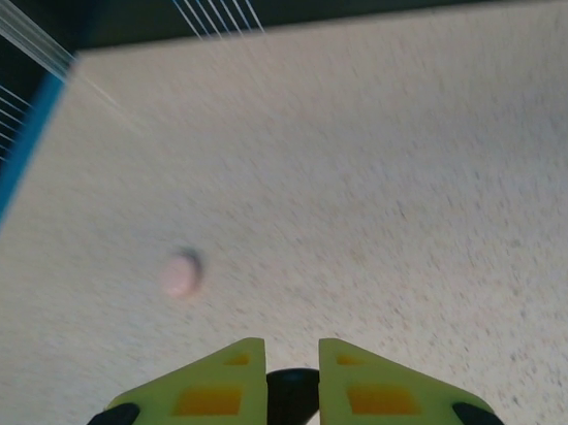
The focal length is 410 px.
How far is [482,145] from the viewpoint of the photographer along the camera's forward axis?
0.397m

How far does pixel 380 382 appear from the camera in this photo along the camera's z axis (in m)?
0.070

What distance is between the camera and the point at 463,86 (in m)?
0.428

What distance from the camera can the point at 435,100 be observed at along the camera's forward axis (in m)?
0.435

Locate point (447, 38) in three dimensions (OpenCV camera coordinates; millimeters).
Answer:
(188, -200, 458)

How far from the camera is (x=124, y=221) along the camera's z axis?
0.536m

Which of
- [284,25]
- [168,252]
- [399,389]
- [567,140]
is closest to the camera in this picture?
[399,389]

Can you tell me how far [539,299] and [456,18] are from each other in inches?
12.91

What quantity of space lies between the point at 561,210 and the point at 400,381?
358mm

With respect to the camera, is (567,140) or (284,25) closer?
(567,140)

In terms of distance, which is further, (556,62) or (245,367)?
(556,62)

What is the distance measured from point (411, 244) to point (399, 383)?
33.2 centimetres

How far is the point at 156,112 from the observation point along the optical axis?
0.595 m

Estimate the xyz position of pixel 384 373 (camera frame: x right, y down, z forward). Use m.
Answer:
(0.018, 0.029, 0.073)

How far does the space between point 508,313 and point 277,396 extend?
311 mm

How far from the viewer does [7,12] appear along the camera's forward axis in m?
0.662

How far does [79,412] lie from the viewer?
0.453 meters
